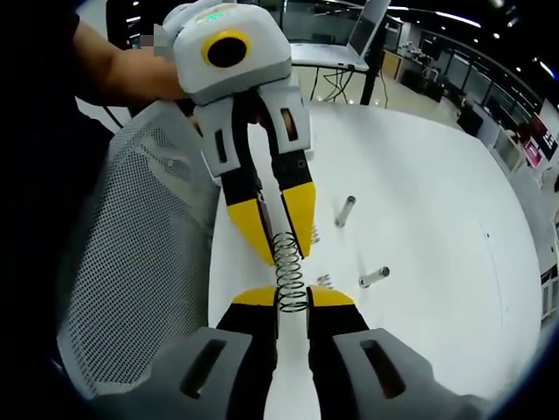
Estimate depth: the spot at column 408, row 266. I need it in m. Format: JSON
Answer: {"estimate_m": 0.221}
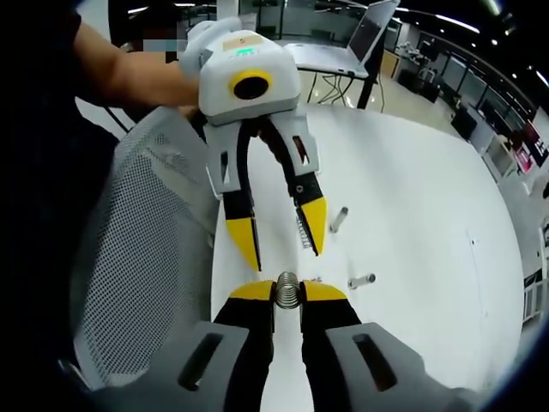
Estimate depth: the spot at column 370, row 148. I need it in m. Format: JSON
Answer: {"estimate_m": 0.394}
